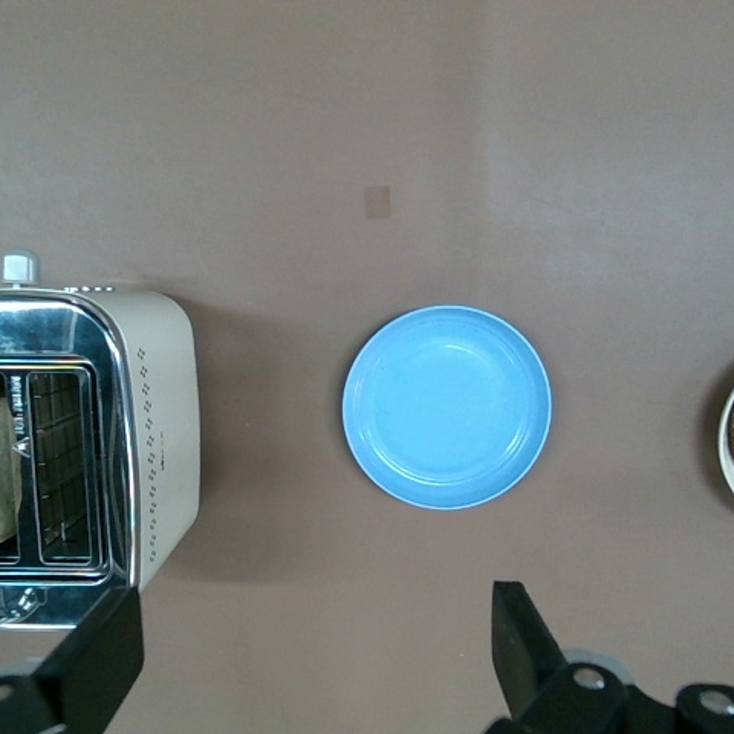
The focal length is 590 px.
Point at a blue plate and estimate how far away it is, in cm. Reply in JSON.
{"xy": [447, 396], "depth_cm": 57.8}
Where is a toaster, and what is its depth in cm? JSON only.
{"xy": [94, 366], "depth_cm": 39.9}
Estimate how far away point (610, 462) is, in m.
0.592
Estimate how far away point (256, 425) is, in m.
0.591
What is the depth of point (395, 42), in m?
0.536
